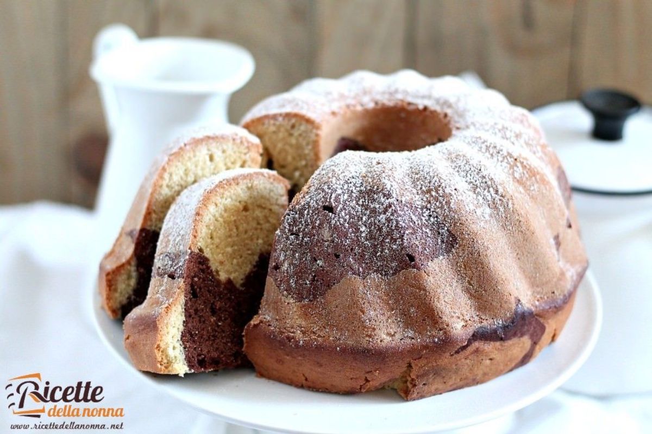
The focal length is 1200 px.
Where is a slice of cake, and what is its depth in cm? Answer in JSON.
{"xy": [208, 274], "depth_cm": 71.1}
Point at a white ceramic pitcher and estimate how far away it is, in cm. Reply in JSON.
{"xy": [154, 104], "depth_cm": 84.0}
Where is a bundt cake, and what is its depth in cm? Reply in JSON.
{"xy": [409, 237], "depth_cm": 68.4}
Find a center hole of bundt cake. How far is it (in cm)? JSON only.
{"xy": [387, 129], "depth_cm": 82.3}
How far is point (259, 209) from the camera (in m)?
0.730
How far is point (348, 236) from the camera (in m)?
0.684
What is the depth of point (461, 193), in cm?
70.2
